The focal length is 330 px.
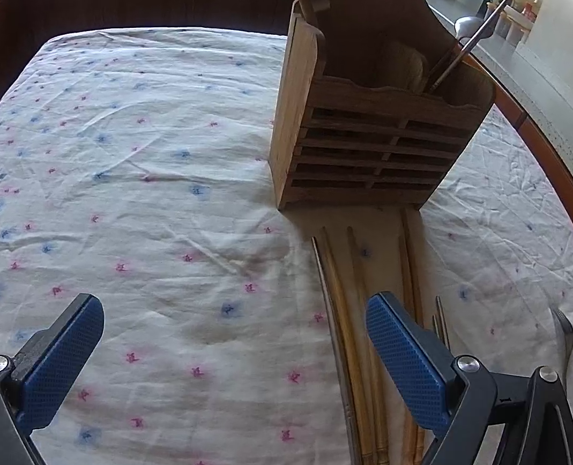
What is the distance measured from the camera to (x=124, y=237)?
0.21 meters

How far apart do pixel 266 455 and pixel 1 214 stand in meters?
0.26

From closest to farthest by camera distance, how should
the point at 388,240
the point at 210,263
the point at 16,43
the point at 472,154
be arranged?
1. the point at 210,263
2. the point at 388,240
3. the point at 472,154
4. the point at 16,43

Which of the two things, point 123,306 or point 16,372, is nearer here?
point 16,372

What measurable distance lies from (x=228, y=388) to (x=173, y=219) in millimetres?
124

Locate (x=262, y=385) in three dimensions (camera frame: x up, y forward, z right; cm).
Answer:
(-9.1, 18.2, -1.1)

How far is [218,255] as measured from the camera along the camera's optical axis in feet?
0.73

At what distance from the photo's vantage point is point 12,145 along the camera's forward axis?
22.8 centimetres

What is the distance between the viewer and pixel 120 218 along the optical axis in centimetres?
21.8

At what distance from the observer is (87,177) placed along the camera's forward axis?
23.1 centimetres

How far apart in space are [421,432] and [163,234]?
228 millimetres

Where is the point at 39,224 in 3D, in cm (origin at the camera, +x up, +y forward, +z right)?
(0.2, 19.6, -18.2)

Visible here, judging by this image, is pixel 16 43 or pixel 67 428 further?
pixel 16 43

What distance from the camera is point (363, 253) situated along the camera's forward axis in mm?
252

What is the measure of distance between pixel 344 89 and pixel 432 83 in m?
0.11

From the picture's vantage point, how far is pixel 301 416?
17.6 centimetres

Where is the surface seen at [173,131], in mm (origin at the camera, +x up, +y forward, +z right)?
(92, 280, -102)

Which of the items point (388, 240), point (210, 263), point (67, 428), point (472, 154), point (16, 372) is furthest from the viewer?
point (472, 154)

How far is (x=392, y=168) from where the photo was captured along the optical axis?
0.788 feet

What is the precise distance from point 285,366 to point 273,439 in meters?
0.05

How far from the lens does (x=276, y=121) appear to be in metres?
0.25

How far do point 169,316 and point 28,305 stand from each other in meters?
0.10

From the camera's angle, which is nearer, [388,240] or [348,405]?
[348,405]
